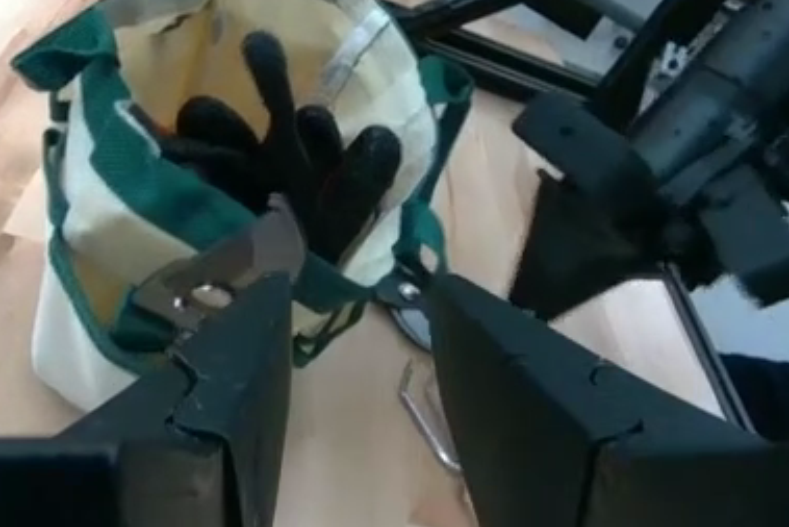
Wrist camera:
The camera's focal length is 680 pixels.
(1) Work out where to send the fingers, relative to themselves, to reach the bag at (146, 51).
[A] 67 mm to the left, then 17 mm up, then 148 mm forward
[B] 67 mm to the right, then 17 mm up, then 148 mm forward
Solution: A
